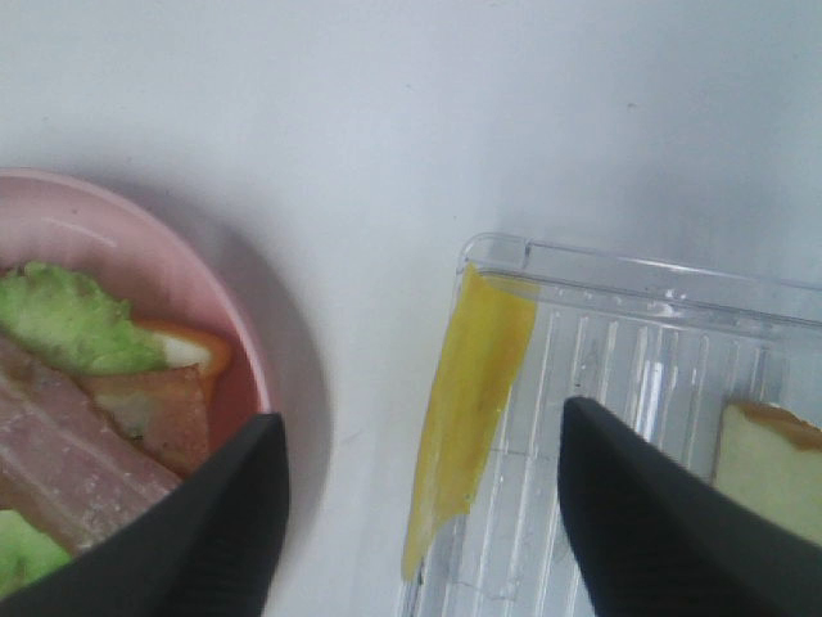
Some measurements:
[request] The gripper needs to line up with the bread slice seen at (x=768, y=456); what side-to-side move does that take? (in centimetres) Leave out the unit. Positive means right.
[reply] +11.7
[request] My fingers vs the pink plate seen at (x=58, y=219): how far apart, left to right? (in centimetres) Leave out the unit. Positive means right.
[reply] -13.5
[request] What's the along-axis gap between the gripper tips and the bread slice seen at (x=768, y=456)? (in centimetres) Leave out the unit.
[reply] 7.2
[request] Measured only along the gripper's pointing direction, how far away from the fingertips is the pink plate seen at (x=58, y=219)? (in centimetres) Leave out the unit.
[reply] 14.8
